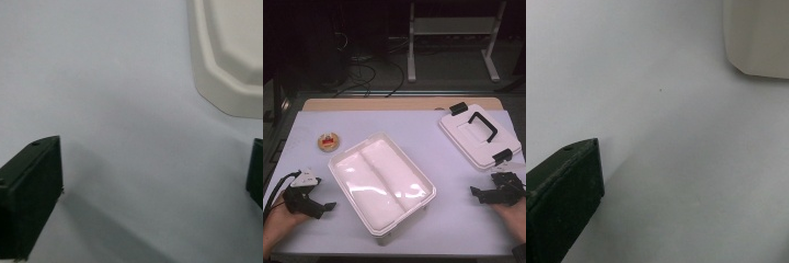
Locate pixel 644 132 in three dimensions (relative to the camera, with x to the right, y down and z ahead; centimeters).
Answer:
(-0.5, 0.0, 11.1)

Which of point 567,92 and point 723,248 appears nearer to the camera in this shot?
point 723,248

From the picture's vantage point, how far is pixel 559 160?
7.4cm

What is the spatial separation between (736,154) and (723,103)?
0.03 m

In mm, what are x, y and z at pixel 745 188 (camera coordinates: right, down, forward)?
(34, 22, 94)

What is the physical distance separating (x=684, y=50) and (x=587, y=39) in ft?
0.17

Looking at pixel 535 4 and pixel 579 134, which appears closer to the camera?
pixel 579 134

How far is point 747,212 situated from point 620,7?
131 millimetres

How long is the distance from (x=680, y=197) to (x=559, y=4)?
0.14m

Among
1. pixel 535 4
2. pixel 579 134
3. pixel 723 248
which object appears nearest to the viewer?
pixel 723 248

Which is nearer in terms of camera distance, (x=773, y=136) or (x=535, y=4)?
(x=773, y=136)

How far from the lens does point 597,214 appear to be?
9.9cm

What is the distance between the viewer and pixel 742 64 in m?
0.11

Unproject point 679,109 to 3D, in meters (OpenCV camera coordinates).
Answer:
(0.010, -0.010, 0.114)

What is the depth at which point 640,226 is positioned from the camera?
9.4 cm

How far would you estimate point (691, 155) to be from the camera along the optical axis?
10.3 centimetres

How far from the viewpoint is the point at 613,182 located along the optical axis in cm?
10.4

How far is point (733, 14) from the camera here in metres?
0.09

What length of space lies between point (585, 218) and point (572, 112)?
0.188 ft

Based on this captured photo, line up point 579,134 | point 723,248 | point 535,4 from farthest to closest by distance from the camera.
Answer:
point 535,4 > point 579,134 > point 723,248

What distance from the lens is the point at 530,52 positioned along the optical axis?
0.14 metres

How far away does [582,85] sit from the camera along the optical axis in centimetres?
12.8
